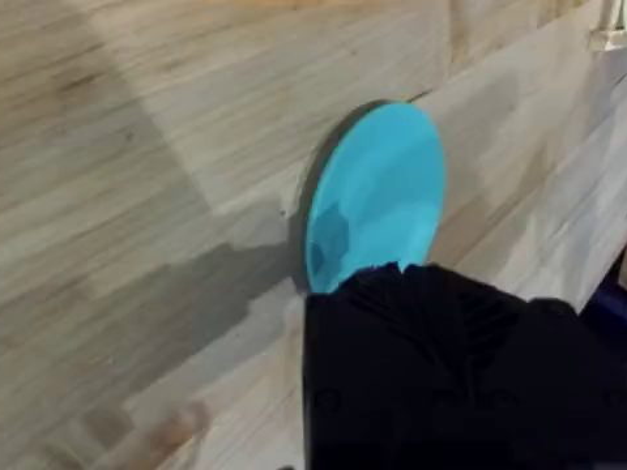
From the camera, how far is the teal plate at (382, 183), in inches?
10 in from the camera.
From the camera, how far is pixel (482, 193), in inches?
14 in from the camera.
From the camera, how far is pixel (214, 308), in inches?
8 in from the camera.
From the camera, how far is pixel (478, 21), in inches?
11 in from the camera.
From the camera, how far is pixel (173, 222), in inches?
7 in from the camera.
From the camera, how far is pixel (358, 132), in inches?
9 in from the camera.
